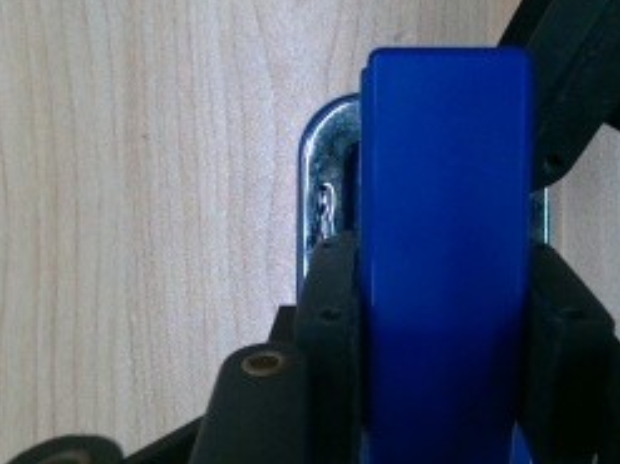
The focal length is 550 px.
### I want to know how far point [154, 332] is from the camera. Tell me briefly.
Point [154, 332] sits 14.0 cm from the camera.

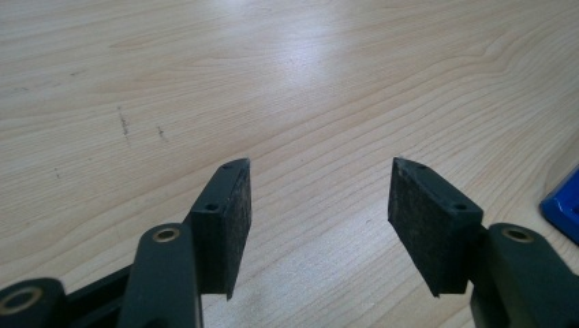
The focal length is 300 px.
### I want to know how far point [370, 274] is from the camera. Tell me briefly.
Point [370, 274] sits 15.2 cm from the camera.

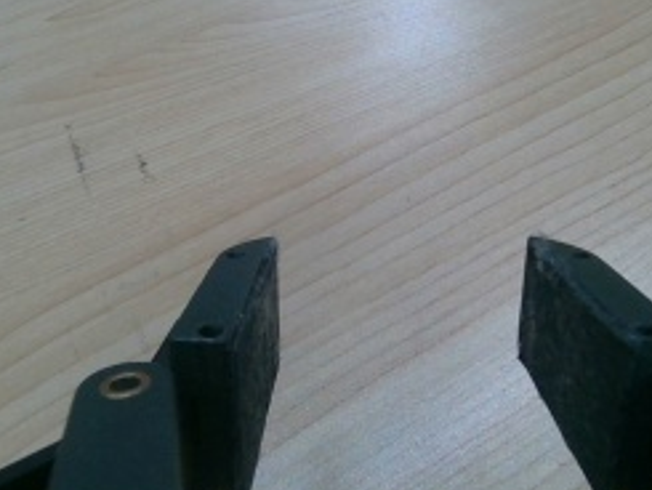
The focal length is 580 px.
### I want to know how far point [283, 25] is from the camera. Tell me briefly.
Point [283, 25] sits 25.7 cm from the camera.

